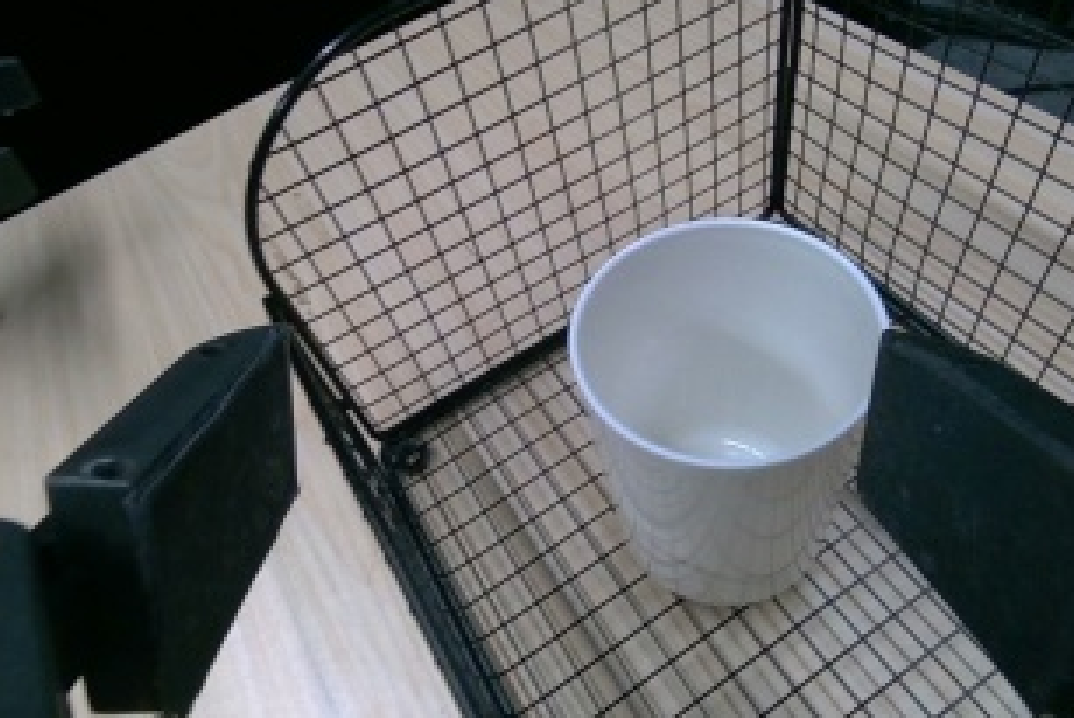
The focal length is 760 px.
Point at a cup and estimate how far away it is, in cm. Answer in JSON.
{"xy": [725, 401], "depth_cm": 25.9}
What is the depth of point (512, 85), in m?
0.45
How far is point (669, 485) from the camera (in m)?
0.17
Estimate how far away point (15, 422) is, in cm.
36.1
